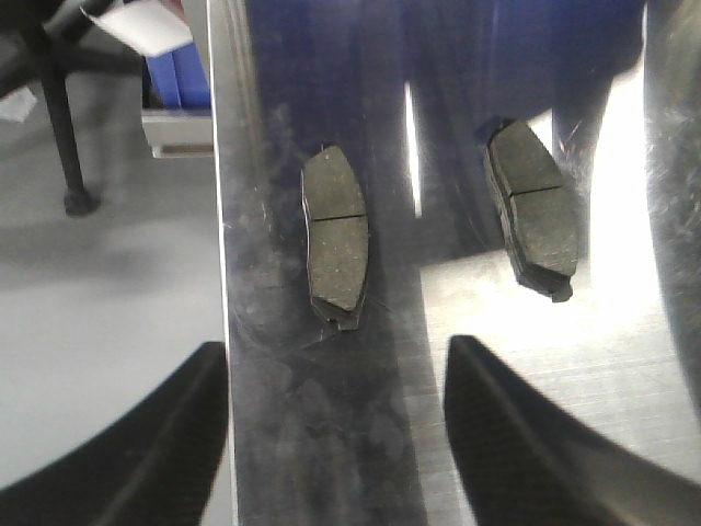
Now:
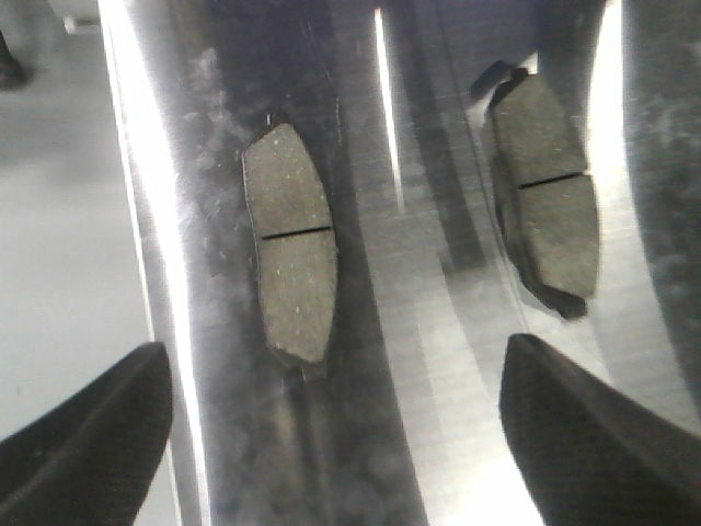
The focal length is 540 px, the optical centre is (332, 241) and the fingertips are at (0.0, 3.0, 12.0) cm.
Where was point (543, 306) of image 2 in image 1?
[534, 286]
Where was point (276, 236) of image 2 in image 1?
[324, 219]
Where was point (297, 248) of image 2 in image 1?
[339, 227]
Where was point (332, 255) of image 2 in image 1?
[365, 233]
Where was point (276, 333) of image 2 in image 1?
[319, 287]
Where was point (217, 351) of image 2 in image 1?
[272, 305]
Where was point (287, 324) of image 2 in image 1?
[328, 280]
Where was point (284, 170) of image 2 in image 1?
[332, 175]
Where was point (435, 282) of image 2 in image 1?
[445, 263]
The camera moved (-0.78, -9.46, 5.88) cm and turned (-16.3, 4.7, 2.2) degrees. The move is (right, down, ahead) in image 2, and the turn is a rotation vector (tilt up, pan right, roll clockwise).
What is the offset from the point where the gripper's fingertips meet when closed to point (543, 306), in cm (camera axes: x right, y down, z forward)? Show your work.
Same point in image 1: (534, 286)
Lens distortion: small
With the camera's turn undone = (534, 286) rotated by (16.3, -4.7, -2.2) degrees = (487, 125)
Shift in y = 125 - 306 = -181 px
Pixels from centre = 125 - 241 = -116 px
Depth = (focal length * move down - pixels from centre * move ahead) / shift = (540 * (-9.46) - (-116) * 5.88) / (-181) = (-5108.4 - (-682.08)) / (-181) = -4426.32 / (-181) = 24.5 cm
Right of the camera = (x - centre x) * depth / focal length = (543 - 332) * 24.5 / 540 = 9.6 cm
Down from the camera = (y - centre y) * depth / focal length = (306 - 241) * 24.5 / 540 = 2.9 cm
Offset = (right, down, depth) - fingertips = (9.6, 2.9, 24.5) - (0.0, 3.0, 12.0) = (9.6, -0.1, 12.5) cm
Would the fingertips close on that exact spot? no
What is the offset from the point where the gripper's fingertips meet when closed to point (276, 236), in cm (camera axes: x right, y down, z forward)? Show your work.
Same point in image 1: (324, 219)
Lens distortion: small
With the camera's turn undone = (324, 219) rotated by (16.3, -4.7, -2.2) degrees = (274, 60)
Shift in y = 60 - 236 = -176 px
Pixels from centre = 60 - 241 = -181 px
Depth = (focal length * move down - pixels from centre * move ahead) / shift = (540 * (-9.46) - (-181) * 5.88) / (-176) = (-5108.4 - (-1064.28)) / (-176) = -4044.12 / (-176) = 23.0 cm
Right of the camera = (x - centre x) * depth / focal length = (276 - 332) * 23.0 / 540 = -2.4 cm
Down from the camera = (y - centre y) * depth / focal length = (236 - 241) * 23.0 / 540 = -0.2 cm
Offset = (right, down, depth) - fingertips = (-2.4, -0.2, 23.0) - (0.0, 3.0, 12.0) = (-2.4, -3.2, 11.0) cm
Would the fingertips close on that exact spot? no
